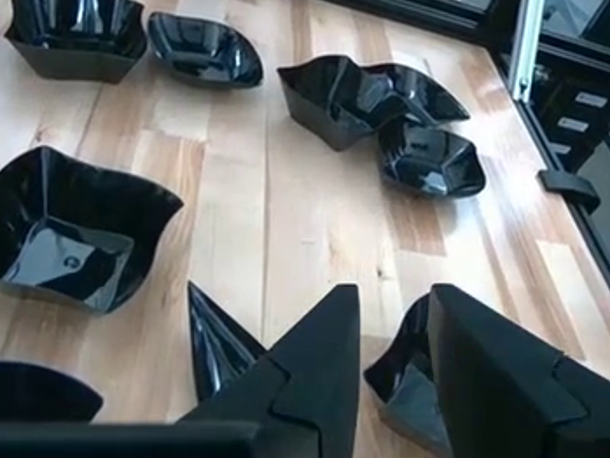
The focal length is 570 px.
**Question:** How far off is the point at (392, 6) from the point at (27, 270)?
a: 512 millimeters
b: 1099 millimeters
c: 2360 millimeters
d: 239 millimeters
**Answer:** a

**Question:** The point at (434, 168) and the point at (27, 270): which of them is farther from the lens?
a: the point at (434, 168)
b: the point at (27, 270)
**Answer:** a

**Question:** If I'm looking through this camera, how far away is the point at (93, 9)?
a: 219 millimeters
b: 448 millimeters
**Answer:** b

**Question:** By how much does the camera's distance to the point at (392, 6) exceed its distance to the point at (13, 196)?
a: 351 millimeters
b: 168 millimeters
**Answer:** a

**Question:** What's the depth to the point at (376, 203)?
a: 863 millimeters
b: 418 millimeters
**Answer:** b

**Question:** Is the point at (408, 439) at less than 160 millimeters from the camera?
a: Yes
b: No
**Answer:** b

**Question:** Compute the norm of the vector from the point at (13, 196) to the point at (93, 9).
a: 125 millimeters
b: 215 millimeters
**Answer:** b

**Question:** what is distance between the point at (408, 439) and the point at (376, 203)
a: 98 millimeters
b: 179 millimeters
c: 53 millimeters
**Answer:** b

